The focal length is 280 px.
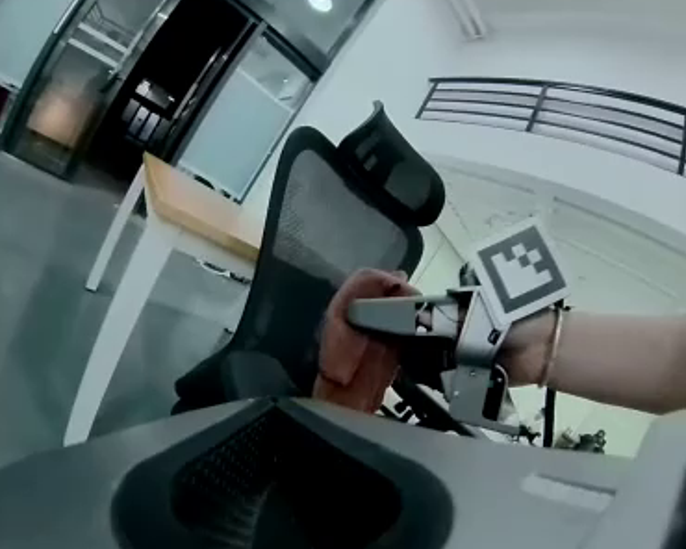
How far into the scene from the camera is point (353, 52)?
108.29 inches

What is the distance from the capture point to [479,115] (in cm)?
301.0

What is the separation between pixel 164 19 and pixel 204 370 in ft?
10.267

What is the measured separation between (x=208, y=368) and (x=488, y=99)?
12.879ft

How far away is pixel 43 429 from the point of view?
430 mm

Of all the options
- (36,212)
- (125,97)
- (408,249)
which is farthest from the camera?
(125,97)

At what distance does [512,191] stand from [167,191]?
371.7 cm

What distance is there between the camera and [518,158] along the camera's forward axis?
2475 mm

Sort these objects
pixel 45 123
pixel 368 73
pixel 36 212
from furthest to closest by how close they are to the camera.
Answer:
pixel 368 73, pixel 45 123, pixel 36 212

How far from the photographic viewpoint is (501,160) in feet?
8.474

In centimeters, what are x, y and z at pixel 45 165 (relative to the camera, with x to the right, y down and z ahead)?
(-265.6, -101.6, 156.5)

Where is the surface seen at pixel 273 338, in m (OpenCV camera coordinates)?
(-0.126, 0.120, 0.505)

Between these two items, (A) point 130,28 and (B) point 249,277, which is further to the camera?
(A) point 130,28

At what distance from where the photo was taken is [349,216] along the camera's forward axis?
0.575 metres

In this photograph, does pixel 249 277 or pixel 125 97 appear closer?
pixel 249 277

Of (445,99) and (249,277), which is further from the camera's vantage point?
(445,99)

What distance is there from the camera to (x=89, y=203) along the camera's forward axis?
1.769 m

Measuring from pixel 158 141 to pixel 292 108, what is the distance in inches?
61.26

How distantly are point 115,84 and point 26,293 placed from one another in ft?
7.333

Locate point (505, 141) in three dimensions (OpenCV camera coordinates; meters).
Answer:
(1.667, -1.278, 2.596)

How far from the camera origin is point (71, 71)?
54.30 inches

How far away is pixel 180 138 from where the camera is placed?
2299 mm

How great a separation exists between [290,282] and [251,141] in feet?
9.443
